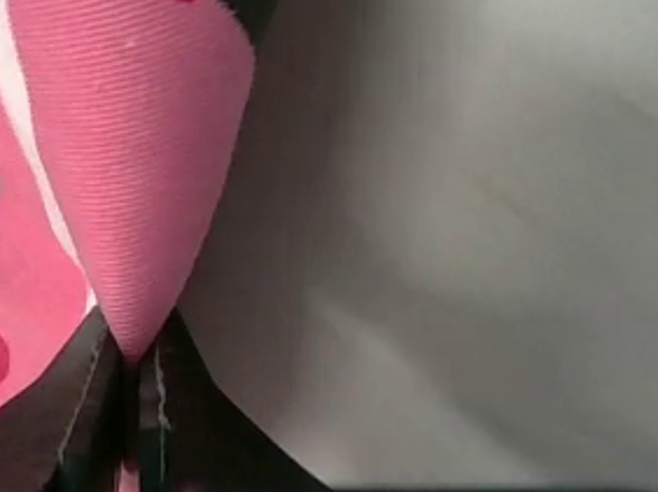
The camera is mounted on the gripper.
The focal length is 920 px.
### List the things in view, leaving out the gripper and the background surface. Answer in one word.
Fabric

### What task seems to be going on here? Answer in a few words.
Gripping or moving pink fabric

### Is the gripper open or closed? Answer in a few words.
Closed, pinching something

### Find the depth of pixel (206, 101). Report lengths in cm.
11.0

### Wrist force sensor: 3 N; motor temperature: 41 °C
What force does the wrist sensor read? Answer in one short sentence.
The wrist force sensor reads 3 N.

### How far back from the lens is pixel (164, 390)? Report lengths in cm.
10.4

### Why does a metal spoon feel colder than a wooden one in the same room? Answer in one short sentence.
Metal conducts heat away from your hand faster than wood does.

